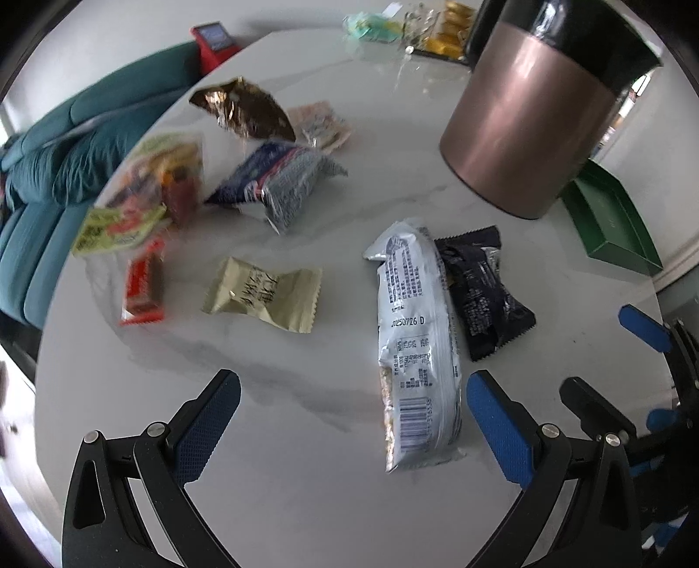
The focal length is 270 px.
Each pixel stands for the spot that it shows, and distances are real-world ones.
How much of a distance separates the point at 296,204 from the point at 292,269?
0.144 ft

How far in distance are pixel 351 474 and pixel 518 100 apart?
0.278 m

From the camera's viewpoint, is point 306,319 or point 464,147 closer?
point 306,319

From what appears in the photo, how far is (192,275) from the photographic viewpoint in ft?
0.511

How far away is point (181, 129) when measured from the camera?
0.223 metres

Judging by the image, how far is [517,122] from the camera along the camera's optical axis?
14.8 centimetres

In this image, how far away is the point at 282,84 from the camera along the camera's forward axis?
281mm

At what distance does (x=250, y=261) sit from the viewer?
16.5 centimetres

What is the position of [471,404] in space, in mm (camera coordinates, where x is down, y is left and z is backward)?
(49, -53, -102)

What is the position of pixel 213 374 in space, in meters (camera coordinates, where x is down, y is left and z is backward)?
(0.046, 0.078, -0.134)

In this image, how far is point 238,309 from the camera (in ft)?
0.473

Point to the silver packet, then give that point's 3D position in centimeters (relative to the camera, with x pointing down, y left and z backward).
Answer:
(415, 345), at (2.7, -3.4, -13.6)

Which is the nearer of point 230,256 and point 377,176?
point 230,256

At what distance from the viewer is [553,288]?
19.1 centimetres

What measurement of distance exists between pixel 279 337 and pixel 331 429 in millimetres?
60

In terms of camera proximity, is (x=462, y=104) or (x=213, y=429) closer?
(x=213, y=429)

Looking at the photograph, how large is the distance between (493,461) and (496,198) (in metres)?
0.217

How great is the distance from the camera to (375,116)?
0.847ft
